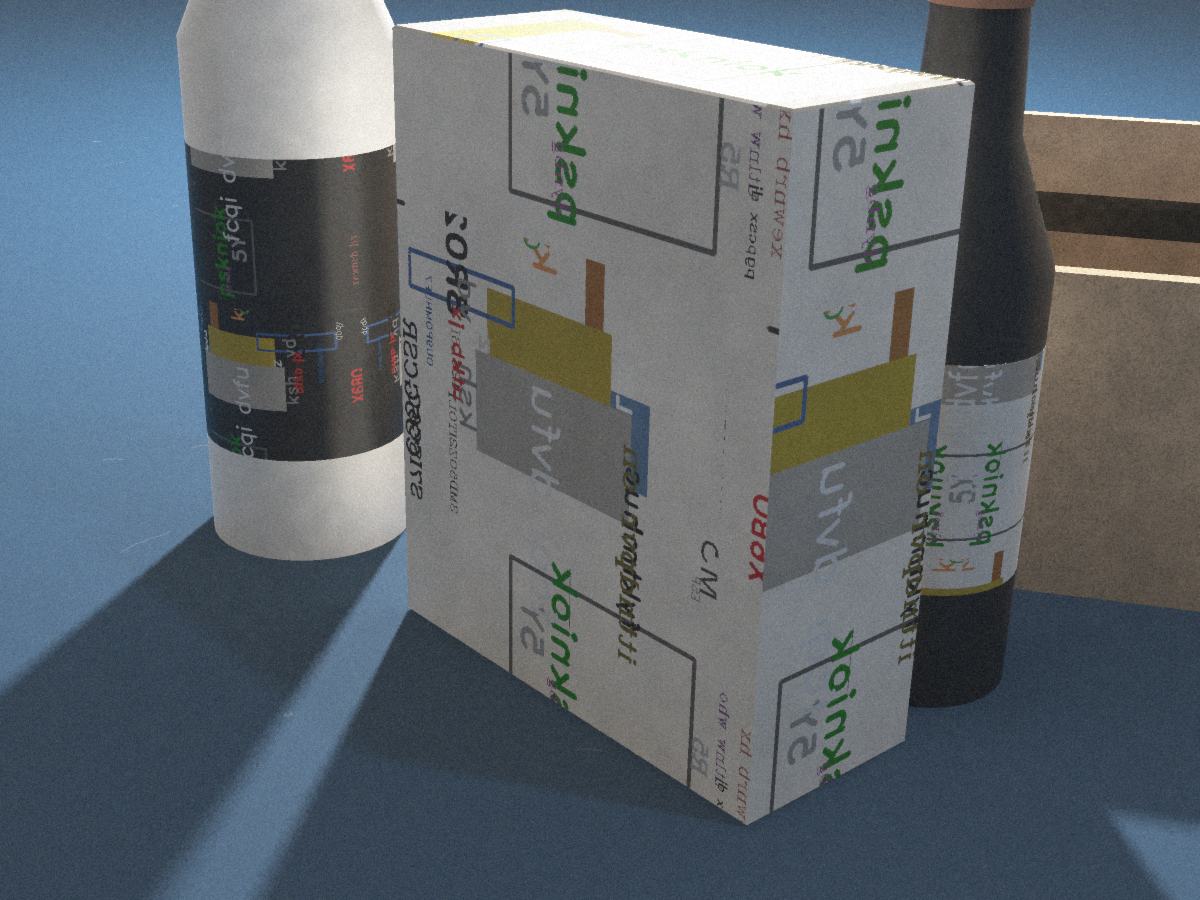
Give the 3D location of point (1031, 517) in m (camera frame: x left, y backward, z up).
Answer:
(-0.155, -0.582, -0.024)

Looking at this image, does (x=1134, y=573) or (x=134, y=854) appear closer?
(x=134, y=854)

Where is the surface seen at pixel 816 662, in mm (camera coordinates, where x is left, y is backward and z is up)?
(-60, -453, -59)

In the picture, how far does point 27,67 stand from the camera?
158.0 cm

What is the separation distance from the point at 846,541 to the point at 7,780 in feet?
0.819

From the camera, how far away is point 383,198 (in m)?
0.571

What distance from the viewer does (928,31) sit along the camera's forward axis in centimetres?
46.3

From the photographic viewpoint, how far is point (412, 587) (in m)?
0.564

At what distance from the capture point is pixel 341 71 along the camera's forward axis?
0.542m

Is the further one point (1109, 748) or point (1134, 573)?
point (1134, 573)

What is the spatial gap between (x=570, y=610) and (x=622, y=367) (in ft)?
0.285

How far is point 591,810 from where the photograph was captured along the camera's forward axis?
1.511 ft

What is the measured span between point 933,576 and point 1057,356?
10.8 cm

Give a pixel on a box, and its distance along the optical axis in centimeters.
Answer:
(677,379), 43.2 centimeters

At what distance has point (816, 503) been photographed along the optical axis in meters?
0.430

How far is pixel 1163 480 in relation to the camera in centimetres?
56.6

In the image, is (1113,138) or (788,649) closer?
(788,649)

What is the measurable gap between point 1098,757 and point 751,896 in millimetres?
131
